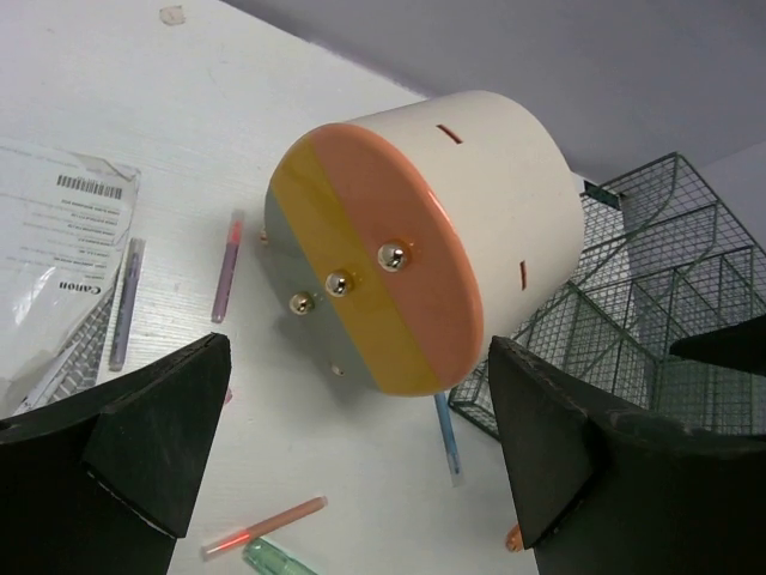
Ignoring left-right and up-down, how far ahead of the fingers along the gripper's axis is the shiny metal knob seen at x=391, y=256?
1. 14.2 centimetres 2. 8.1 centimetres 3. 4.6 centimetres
1
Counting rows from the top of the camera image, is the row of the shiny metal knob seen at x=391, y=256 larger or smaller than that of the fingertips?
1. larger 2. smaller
2
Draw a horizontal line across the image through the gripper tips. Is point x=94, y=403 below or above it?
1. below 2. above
1
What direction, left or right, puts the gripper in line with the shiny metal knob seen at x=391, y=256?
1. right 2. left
1
